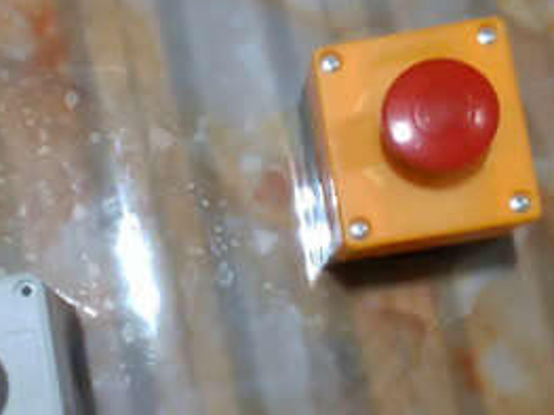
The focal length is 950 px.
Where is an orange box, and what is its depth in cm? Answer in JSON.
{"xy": [426, 169], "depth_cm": 33.4}
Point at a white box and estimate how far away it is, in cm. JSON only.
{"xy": [5, 312], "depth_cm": 35.0}
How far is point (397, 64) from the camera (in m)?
0.35
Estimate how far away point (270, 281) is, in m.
0.41
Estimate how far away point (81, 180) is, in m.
0.42
